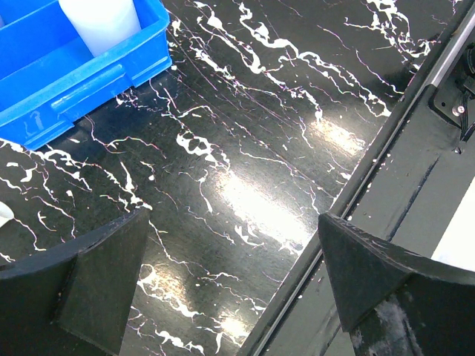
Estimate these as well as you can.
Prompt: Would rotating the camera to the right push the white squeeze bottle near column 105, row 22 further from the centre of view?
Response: yes

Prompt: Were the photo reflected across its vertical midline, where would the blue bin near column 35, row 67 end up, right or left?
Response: right

